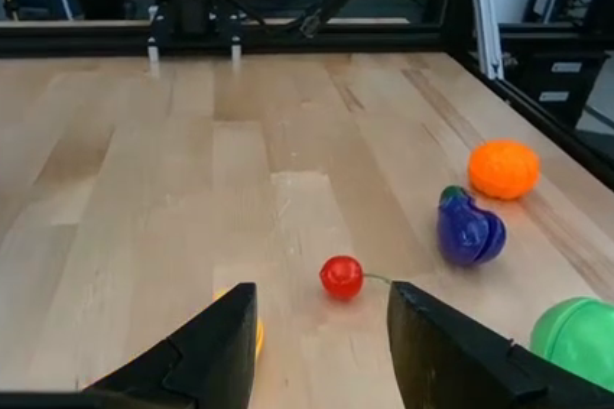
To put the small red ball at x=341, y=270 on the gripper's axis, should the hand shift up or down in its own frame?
down

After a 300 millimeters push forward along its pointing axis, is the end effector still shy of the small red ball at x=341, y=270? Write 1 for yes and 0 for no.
0

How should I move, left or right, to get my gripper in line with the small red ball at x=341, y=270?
right

